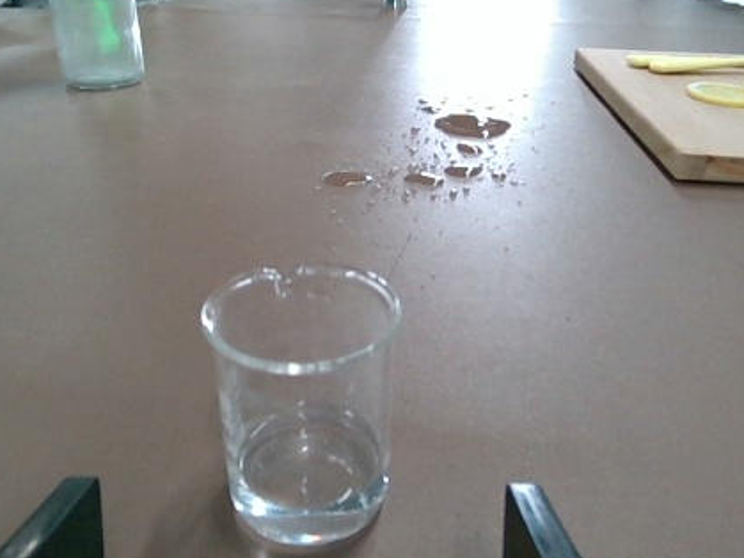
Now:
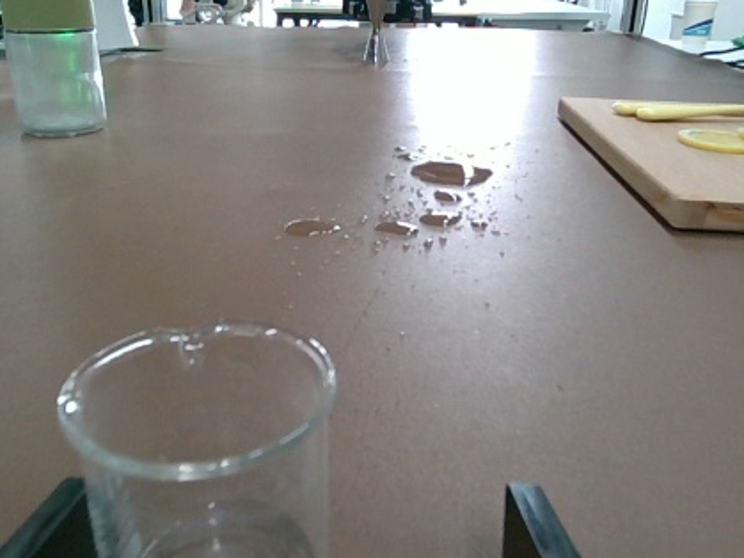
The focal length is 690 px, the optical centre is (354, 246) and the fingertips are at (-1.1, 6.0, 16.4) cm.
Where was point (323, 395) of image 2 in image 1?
[390, 319]
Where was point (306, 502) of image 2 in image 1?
[374, 400]
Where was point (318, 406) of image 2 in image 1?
[386, 327]
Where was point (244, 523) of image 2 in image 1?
[322, 419]
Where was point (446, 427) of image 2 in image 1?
[473, 350]
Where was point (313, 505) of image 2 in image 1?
[380, 402]
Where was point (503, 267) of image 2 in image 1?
[520, 215]
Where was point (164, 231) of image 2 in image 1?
[214, 183]
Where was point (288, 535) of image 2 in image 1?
[357, 428]
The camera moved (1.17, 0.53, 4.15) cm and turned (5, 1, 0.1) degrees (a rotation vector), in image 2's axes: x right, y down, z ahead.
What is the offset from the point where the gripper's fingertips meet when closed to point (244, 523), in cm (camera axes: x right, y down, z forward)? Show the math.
In image 1: (322, 419)
Lens distortion: small
Without the rotation = (322, 419) rotated by (-5, -1, -0.1) degrees = (309, 485)
Shift in x = 309 - 244 = 65 px
Pixels from centre = 309 - 354 = -45 px
Depth = (focal length × move right - pixels from centre × move ahead) / shift = (690 × 1.17 - (-45) × 4.15) / 65 = (807.3 - (-186.75)) / 65 = 994.05 / 65 = 15.3 cm
Right of the camera = (x - centre x) × depth / focal length = (244 - 354) × 15.3 / 690 = -2.4 cm
Down from the camera = (y - centre y) × depth / focal length = (523 - 246) × 15.3 / 690 = 6.1 cm
Offset = (right, down, depth) - fingertips = (-2.4, 6.1, 15.3) - (-1.1, 6.0, 16.4) = (-1.3, 0.1, -1.1) cm
Is that point where the fingertips would close? yes
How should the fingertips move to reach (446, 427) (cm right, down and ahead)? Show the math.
In image 1: (473, 350)
Lens distortion: small
Without the rotation = (473, 350) rotated by (-5, -1, -0.1) degrees = (463, 412)
Shift in x = 463 - 446 = 17 px
Pixels from centre = 463 - 354 = 109 px
Depth = (focal length × move right - pixels from centre × move ahead) / shift = (690 × 1.17 - 109 × 4.15) / 17 = (807.3 - 452.35) / 17 = 354.95 / 17 = 20.9 cm
Right of the camera = (x - centre x) × depth / focal length = (446 - 354) × 20.9 / 690 = 2.8 cm
Down from the camera = (y - centre y) × depth / focal length = (427 - 246) × 20.9 / 690 = 5.5 cm
Offset = (right, down, depth) - fingertips = (2.8, 5.5, 20.9) - (-1.1, 6.0, 16.4) = (3.9, -0.5, 4.5) cm
Is that point where the fingertips would close? no
